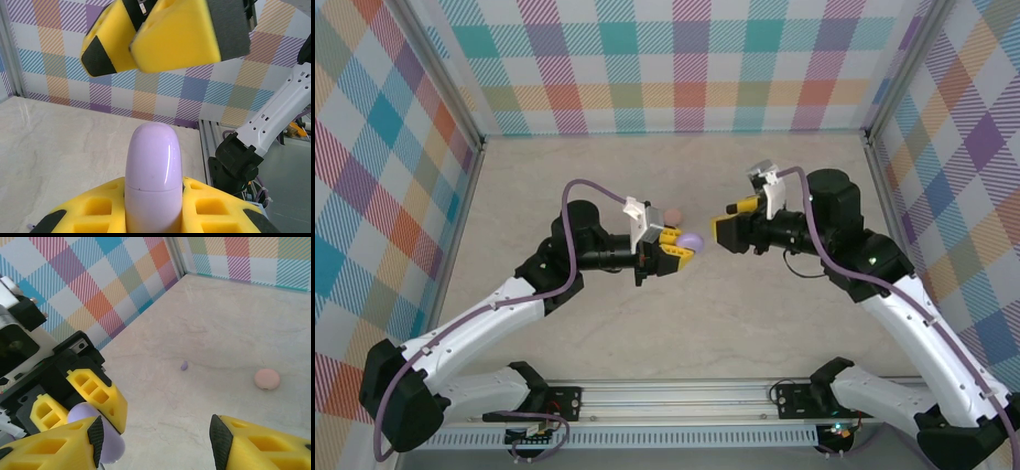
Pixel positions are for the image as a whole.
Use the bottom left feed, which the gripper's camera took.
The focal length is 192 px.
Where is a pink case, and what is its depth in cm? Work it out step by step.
Location: (267, 379)
Edges: (267, 368), (267, 389)
Span in pixels = 389 - 368 = 21 px
Actual span ~ 4.8 cm
Distance = focal length * actual span / span in pixels = 192 * 4.8 / 21 = 43.9 cm
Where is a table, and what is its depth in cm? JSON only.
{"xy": [219, 324], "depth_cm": 59.5}
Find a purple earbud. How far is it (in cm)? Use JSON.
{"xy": [184, 365], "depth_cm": 54.7}
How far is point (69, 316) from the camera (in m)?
0.705
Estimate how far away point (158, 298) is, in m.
0.910
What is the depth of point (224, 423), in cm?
7.8
